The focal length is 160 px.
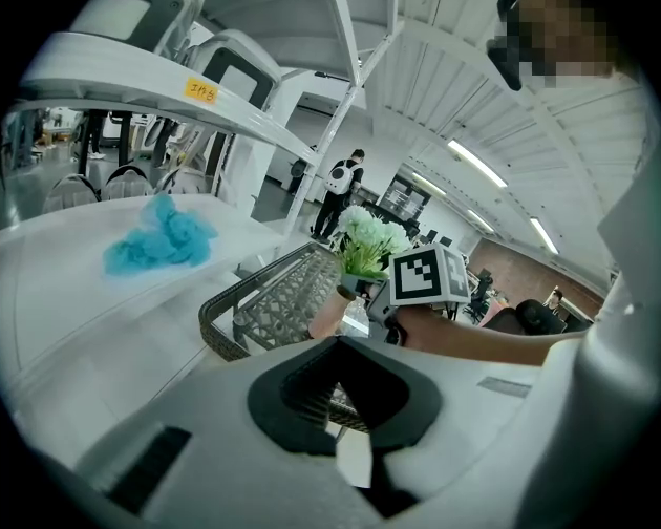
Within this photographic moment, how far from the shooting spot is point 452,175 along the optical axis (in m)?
3.222

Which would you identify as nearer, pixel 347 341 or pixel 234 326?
pixel 347 341

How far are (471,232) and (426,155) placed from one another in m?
3.029

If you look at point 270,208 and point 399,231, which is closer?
point 399,231

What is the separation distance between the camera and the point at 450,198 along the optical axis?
389.0cm

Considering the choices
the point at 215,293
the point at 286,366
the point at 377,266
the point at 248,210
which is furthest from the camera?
the point at 248,210

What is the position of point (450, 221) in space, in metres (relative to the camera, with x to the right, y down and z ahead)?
(3.827, -1.342, 4.230)

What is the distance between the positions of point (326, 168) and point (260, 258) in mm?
3912

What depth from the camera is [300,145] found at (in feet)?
1.491

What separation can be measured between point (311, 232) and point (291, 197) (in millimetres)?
1418

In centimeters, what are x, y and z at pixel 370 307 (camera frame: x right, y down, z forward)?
(5.1, 5.5, 19.6)

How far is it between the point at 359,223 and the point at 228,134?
1007mm

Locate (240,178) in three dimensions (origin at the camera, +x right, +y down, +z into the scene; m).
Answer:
(-0.536, -0.508, 0.802)

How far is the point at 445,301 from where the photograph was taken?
131 mm

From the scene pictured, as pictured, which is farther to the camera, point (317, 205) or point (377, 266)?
point (317, 205)

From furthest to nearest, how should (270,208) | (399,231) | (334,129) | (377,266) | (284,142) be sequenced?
1. (270,208)
2. (334,129)
3. (284,142)
4. (377,266)
5. (399,231)

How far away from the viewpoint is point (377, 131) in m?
3.152

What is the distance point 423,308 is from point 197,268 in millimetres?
494

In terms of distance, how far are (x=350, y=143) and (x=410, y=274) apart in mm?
4639

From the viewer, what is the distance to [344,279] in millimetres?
272

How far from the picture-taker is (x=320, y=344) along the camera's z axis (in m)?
0.097

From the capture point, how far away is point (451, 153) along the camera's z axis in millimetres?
2068

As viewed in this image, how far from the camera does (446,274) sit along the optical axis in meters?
0.135
